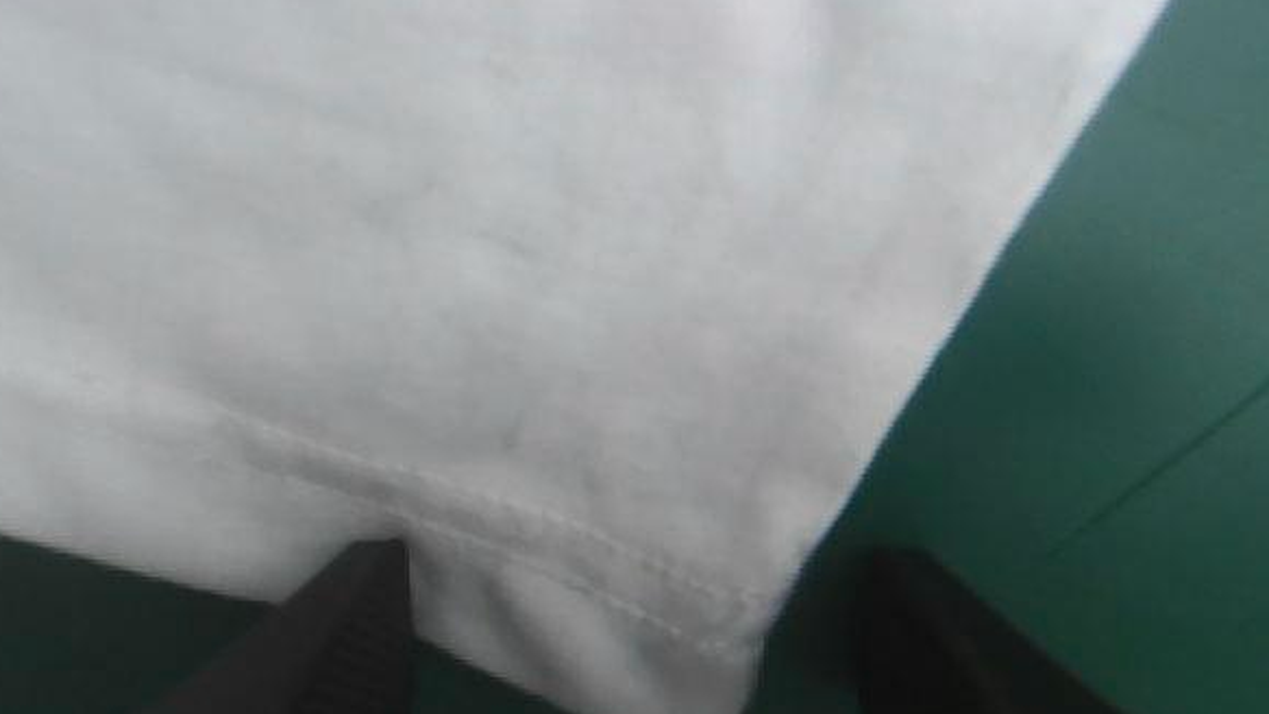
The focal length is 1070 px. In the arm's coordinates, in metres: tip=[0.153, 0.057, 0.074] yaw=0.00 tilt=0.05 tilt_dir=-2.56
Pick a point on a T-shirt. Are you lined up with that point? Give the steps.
T-shirt: at (479, 220)
Spot straight below the gripper: (638, 623)
Error right in the picture ≈ -0.017 m
Error up in the picture ≈ 0.047 m
Picture right, in the arm's axes = (cos(yaw), sin(yaw)) = (cos(0.00), sin(0.00)) = (1.000, 0.000)
Picture up, in the arm's axes = (-sin(yaw), cos(yaw)) = (0.000, 1.000)
Move = error right * picture right + error up * picture up = -0.017 * (1.000, 0.000) + 0.047 * (0.000, 1.000) = (-0.017, 0.047) m
Target = tip + move = (0.153, 0.057) + (-0.017, 0.047) = (0.136, 0.104) m
Distance to move = sqrt((-0.017)^2 + 0.047^2) = 0.050 m
Lined up (within 0.02 m)? 0.050 >= 0.02, so no
